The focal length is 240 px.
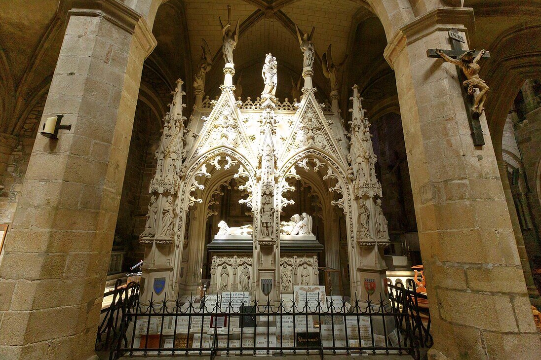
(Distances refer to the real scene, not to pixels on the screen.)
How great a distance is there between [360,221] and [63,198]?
4977 millimetres

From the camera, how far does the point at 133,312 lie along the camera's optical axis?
4561 mm

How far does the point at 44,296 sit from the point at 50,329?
0.32 m

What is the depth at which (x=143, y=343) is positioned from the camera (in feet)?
11.8

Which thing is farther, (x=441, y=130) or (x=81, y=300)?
(x=441, y=130)

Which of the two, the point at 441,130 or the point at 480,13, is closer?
the point at 441,130

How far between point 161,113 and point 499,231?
11482mm

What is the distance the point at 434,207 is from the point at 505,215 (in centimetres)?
67

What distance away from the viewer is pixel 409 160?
3.44 m

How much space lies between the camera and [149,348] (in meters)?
3.14

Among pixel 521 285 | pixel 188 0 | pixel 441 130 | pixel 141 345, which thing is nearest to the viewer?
pixel 521 285

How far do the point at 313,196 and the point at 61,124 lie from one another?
9.87 m

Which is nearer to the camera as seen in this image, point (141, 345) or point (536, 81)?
point (141, 345)

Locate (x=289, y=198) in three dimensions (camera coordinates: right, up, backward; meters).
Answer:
(0.90, -0.90, -11.48)

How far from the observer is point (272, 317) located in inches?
172

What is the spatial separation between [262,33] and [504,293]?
36.0 ft

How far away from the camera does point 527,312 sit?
7.80 feet

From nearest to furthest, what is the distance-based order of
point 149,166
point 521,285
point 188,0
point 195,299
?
1. point 521,285
2. point 195,299
3. point 188,0
4. point 149,166

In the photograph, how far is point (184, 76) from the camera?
1039 cm

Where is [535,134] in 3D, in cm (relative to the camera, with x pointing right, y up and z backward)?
(1069, 184, -951)

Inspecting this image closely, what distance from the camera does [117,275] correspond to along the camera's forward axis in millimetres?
9149

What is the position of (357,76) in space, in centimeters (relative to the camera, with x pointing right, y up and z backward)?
(394, 468, -1070)

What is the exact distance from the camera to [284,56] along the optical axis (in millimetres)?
10918
